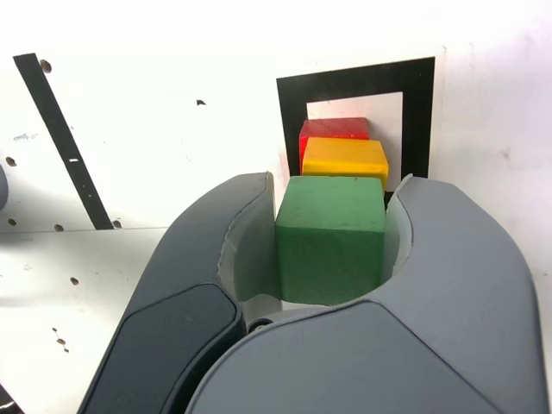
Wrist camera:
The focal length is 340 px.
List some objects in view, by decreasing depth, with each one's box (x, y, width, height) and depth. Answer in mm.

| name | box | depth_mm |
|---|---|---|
| red block | [299, 117, 70, 55] | 207 |
| yellow block | [302, 137, 87, 54] | 165 |

